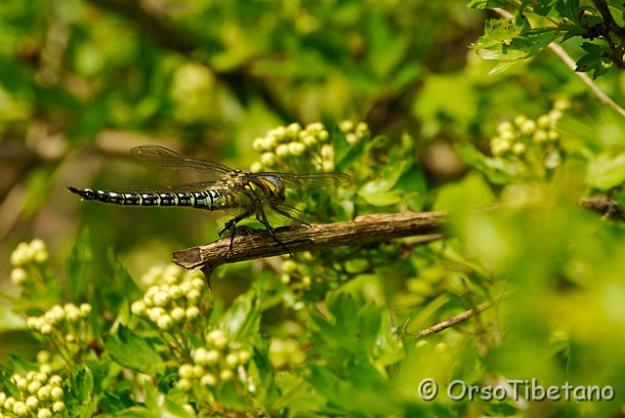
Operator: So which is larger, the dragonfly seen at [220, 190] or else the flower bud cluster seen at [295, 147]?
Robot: The dragonfly, in real size.
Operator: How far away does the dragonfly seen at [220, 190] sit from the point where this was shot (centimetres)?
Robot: Roughly 31.8 cm from the viewpoint.
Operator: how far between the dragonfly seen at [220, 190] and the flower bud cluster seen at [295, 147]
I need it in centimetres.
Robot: 2.5 cm
